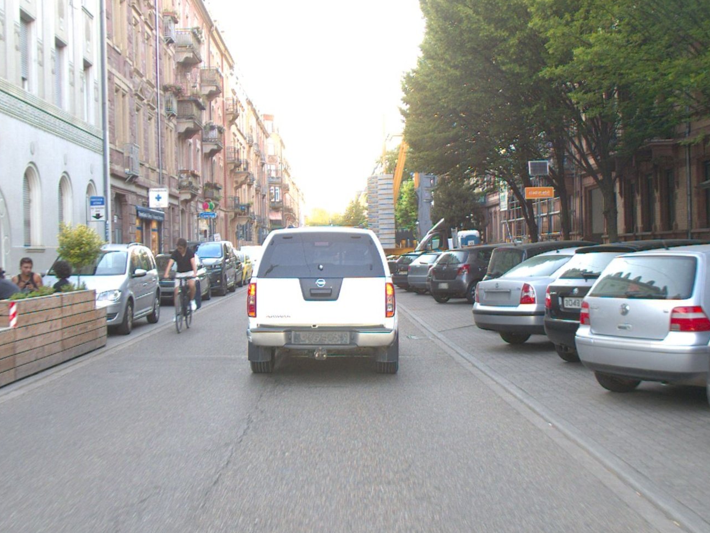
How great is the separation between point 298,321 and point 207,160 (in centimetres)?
4847

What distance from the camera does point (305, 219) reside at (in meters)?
10.2

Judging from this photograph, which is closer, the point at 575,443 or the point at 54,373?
the point at 575,443

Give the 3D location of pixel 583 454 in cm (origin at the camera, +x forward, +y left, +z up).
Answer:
(666, -169, -133)

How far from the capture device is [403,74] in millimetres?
33105

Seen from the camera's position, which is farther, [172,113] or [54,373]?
[172,113]

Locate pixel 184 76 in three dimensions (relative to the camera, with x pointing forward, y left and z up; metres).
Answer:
(45.42, 8.79, 9.32)

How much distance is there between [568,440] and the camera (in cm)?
720

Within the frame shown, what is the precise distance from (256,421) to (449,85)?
20.1 m

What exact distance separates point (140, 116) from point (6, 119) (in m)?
16.2

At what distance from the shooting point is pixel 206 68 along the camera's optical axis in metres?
57.3

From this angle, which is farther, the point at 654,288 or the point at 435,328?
the point at 435,328

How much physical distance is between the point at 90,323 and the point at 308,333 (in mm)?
4744

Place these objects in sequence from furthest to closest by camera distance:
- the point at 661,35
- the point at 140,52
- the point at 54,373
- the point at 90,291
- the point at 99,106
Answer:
the point at 140,52 > the point at 99,106 > the point at 661,35 > the point at 90,291 > the point at 54,373

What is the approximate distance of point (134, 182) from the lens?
1336 inches

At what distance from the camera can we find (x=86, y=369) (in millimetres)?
11526

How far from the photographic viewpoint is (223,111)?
217ft

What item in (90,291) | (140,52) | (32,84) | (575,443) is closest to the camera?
(575,443)

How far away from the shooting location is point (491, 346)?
14.0 m

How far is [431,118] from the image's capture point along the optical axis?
111 feet

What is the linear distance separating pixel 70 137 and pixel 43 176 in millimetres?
2803

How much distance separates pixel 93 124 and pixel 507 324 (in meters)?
20.3

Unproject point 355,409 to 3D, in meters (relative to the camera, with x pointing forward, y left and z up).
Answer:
(8.44, 0.00, -1.29)
